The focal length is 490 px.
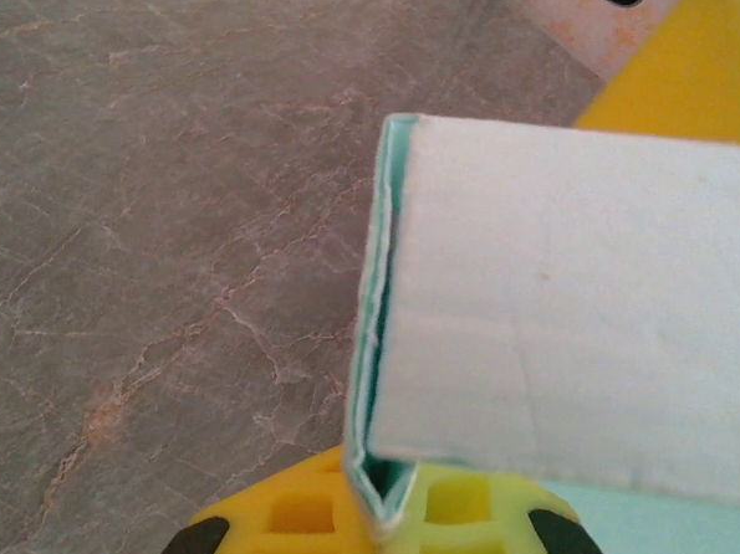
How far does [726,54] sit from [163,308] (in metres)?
0.188

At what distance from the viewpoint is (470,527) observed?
61mm

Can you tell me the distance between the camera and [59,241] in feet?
0.640

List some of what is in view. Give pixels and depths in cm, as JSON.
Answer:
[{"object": "paper box", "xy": [566, 324], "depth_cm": 4.8}]

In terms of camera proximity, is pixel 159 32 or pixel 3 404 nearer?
pixel 3 404

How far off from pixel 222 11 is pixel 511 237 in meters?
0.360

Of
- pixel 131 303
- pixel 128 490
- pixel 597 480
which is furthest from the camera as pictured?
pixel 131 303

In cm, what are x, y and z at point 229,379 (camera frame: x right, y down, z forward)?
(-5.3, 3.9, 18.6)

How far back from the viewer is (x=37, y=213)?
0.653ft

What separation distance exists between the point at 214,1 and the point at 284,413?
11.86 inches

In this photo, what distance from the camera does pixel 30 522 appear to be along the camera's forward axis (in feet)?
0.463

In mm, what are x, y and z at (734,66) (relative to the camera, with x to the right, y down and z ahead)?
(49, -29, 65)

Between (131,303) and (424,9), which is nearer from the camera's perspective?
(131,303)

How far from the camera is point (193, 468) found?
0.164 meters

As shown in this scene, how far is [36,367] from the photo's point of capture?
165 millimetres

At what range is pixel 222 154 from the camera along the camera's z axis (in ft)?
0.839

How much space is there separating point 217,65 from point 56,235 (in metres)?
0.157

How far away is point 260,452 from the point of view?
0.175 metres
